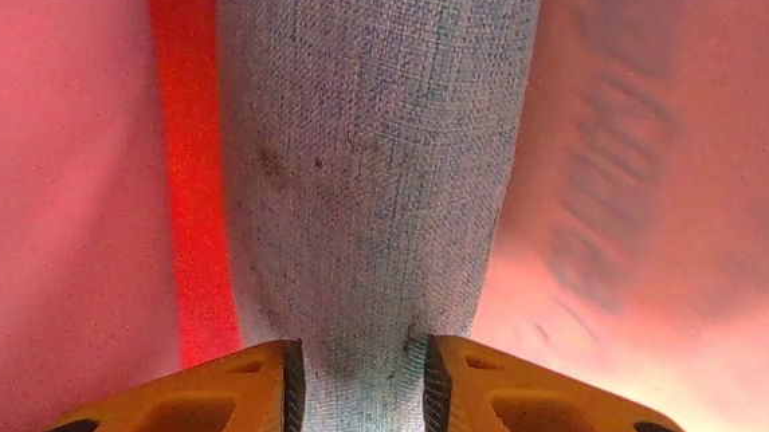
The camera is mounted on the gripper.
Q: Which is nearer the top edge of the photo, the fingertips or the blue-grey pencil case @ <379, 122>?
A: The blue-grey pencil case @ <379, 122> is closer to the top edge than the fingertips.
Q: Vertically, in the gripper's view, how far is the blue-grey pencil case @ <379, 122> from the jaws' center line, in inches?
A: 1.8 inches up in the tool frame.
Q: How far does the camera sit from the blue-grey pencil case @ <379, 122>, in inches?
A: Roughly 3.0 inches.
